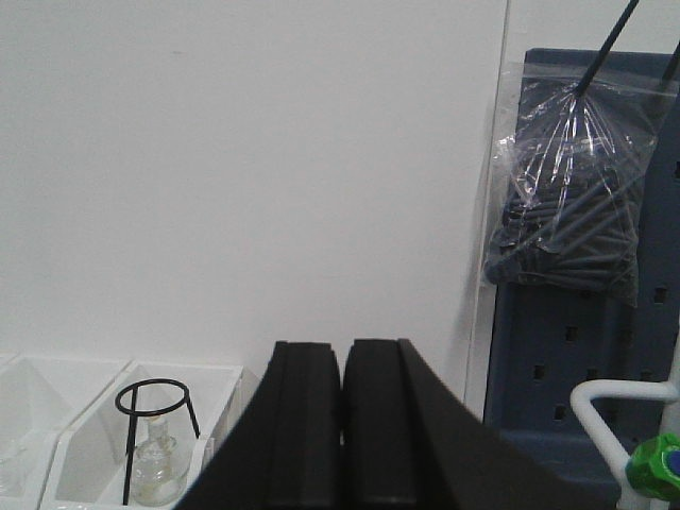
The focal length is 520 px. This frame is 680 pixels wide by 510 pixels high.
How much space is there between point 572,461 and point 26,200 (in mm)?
776

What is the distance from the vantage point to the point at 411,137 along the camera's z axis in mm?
672

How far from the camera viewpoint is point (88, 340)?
73.9 cm

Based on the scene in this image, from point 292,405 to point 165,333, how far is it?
0.69 meters

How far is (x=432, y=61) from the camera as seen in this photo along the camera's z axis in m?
0.65

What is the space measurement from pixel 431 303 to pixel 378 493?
65.2 centimetres

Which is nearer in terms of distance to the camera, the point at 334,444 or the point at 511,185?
the point at 334,444

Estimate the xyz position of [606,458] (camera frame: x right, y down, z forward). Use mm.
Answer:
(226, 187, 450)

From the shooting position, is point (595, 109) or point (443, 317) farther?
point (443, 317)

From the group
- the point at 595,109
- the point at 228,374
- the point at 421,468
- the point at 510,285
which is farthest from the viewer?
the point at 228,374

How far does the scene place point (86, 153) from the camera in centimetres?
68.8

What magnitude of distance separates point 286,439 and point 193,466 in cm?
53.0

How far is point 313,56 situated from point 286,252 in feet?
0.83

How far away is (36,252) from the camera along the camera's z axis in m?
0.72

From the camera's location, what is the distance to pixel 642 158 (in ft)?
2.02

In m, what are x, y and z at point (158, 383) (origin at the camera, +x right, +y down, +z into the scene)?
(-0.223, 0.180, 0.657)

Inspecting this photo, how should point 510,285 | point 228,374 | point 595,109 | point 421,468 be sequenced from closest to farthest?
point 421,468
point 595,109
point 510,285
point 228,374

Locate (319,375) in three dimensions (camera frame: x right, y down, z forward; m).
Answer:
(-0.004, 0.026, 0.098)

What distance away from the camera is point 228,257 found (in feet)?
2.33

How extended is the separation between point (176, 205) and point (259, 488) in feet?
2.18

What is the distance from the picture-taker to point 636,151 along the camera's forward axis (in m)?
0.61

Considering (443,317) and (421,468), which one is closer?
(421,468)

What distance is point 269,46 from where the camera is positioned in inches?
25.78
